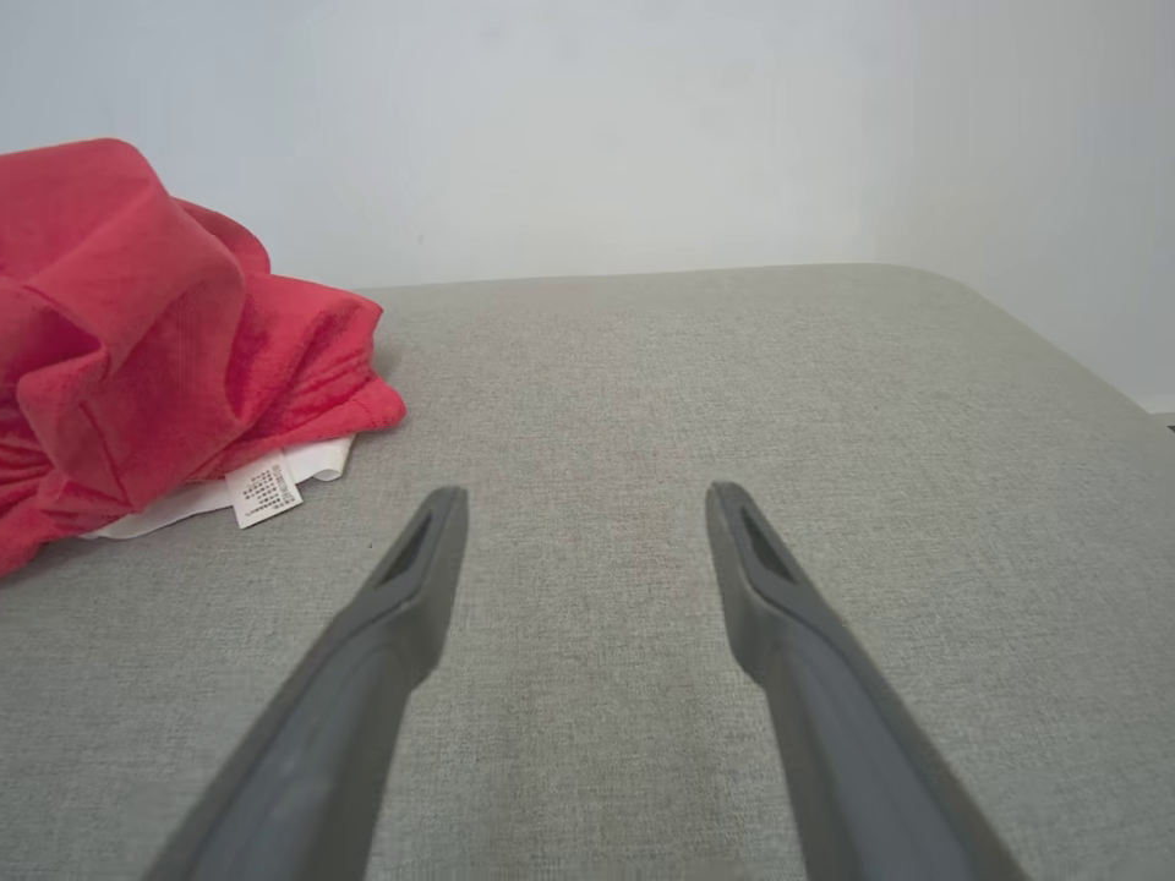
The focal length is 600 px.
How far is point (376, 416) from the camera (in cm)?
28.1
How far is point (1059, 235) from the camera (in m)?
0.647
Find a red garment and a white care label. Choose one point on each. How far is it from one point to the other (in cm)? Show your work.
Red garment: pixel (158, 362), depth ≈ 21.5 cm
White care label: pixel (261, 485), depth ≈ 25.9 cm
Difference across the image ≈ 4.6 cm
Depth difference = 25.9 - 21.5 = 4.4 cm
Distance = sqrt(difference across the image^2 + depth difference^2) = sqrt(4.6^2 + 4.4^2) = 6.4 cm
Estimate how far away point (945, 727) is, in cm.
18.7
